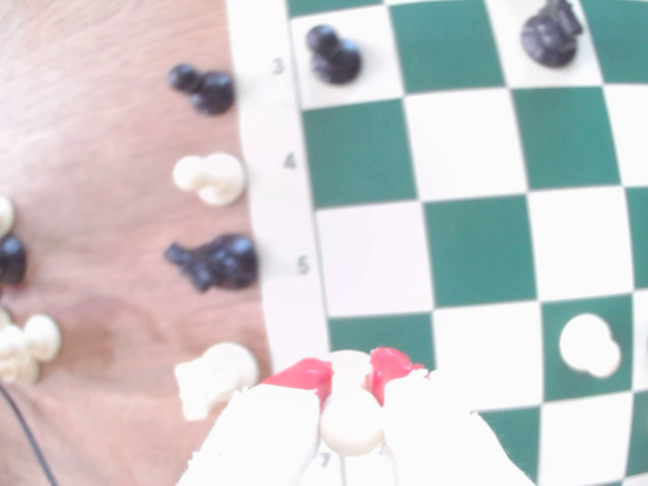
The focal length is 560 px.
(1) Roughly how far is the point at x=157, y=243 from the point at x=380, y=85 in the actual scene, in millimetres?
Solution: 102
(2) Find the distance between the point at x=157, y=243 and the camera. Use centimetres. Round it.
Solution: 21
